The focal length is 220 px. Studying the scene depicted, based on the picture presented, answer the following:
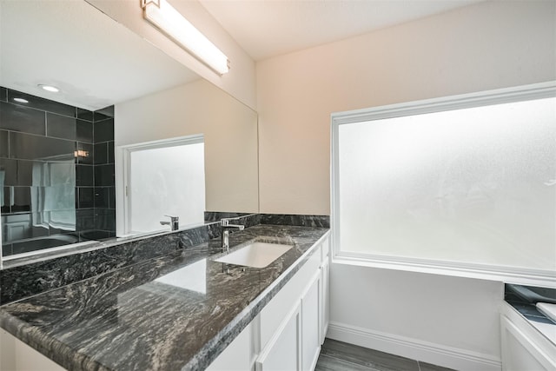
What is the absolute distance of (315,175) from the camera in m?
1.88

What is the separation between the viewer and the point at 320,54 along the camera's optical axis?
186cm

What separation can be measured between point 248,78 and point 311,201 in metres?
1.22

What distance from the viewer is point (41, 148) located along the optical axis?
2.41ft

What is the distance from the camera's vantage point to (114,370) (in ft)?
1.30

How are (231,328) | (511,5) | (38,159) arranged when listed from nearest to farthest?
(231,328), (38,159), (511,5)

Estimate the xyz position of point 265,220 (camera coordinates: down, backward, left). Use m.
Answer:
(0.33, -2.09, 0.12)

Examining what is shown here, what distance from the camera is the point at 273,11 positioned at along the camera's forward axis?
150 centimetres

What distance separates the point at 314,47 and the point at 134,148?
63.6 inches

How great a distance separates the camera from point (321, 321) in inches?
60.2

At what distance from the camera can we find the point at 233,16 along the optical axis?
1.53m

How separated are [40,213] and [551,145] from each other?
2.66 m

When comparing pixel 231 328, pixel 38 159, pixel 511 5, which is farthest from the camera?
pixel 511 5

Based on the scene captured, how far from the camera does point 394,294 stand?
1647 millimetres

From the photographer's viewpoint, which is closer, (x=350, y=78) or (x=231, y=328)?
(x=231, y=328)

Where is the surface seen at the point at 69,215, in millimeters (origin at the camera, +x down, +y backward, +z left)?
(108, -812, 763)

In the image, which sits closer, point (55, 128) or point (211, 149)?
point (55, 128)

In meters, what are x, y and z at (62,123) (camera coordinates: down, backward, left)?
(-0.22, -0.79, 0.77)

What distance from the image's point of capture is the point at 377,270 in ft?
5.53

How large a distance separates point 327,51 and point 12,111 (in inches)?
74.8

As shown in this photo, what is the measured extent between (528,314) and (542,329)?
0.46 ft

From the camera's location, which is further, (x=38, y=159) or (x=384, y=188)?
(x=384, y=188)

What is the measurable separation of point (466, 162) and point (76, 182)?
2255mm
